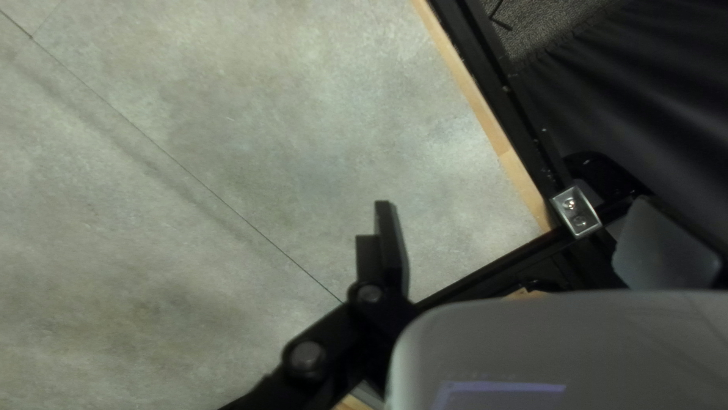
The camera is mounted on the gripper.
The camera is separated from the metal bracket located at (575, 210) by 28 cm.
